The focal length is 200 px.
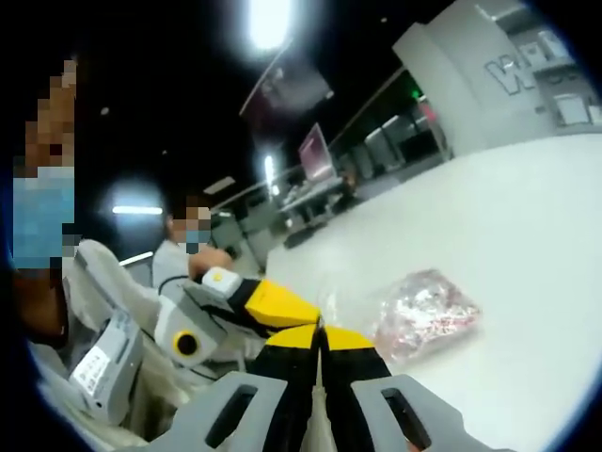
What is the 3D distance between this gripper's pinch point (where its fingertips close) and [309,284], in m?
0.169

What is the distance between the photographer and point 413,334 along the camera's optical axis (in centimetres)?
9.9

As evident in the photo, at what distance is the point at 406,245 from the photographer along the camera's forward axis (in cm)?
26.2

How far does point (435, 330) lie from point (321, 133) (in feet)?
2.471

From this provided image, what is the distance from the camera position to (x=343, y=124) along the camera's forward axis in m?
4.004

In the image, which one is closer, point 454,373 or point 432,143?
point 454,373

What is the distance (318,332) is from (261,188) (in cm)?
441.7

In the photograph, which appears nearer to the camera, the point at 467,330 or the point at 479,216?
the point at 467,330

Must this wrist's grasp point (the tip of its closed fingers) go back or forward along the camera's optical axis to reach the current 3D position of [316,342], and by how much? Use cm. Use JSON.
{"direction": "back", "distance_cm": 3.2}

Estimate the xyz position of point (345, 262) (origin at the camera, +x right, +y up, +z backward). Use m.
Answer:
(0.051, -0.044, -0.313)

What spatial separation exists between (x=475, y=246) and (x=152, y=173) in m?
3.976

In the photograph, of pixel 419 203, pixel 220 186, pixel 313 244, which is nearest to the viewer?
pixel 419 203

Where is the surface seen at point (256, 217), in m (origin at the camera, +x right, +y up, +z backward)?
(-1.215, 0.369, -4.093)

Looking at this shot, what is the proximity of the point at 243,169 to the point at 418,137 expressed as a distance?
11.701 ft

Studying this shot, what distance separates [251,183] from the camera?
415.0 centimetres

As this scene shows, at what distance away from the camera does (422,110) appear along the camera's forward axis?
214.9 cm

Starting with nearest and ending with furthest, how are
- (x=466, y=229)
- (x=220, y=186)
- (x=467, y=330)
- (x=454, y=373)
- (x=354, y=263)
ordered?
(x=454, y=373), (x=467, y=330), (x=466, y=229), (x=354, y=263), (x=220, y=186)

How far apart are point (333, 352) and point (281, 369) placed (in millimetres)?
25

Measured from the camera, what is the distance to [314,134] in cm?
74.3

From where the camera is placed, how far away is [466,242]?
18.3cm

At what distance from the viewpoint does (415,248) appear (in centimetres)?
24.1

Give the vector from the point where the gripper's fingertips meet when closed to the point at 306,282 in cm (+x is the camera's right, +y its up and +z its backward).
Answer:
(-2.4, -2.1, -18.7)

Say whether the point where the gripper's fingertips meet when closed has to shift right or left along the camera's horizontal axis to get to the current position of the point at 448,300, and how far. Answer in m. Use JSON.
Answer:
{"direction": "right", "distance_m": 0.071}

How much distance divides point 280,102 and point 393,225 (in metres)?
0.738

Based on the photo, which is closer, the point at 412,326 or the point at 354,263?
the point at 412,326

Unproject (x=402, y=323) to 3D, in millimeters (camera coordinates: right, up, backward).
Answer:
(58, -58, -112)

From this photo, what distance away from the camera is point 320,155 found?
0.775 m
